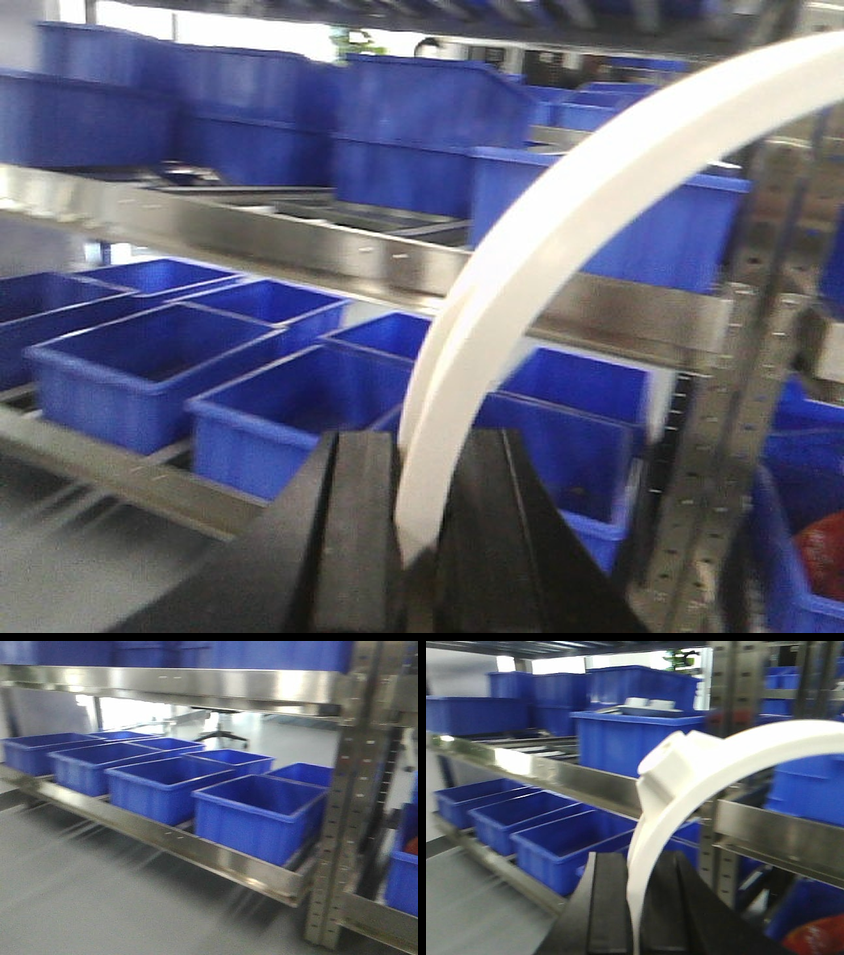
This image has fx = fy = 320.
> Judging from the image, how far is the surface at 455,717 from the curved white pipe located at 641,838?
About 1.673 m
> Give an estimate of the distance between the surface at 486,946 and the surface at 702,822.
About 1.375 m
> Length of the straight line joining the surface at 635,885 and the surface at 606,920?
About 0.015 m
> From this vantage point, how far off is the curved white pipe located at 641,838?
About 0.095 m
> Measure the straight-line distance from the surface at 568,694 to the surface at 489,883.
About 1.257 m
> Guess how far the surface at 635,885 is from the lens.
About 0.091 m
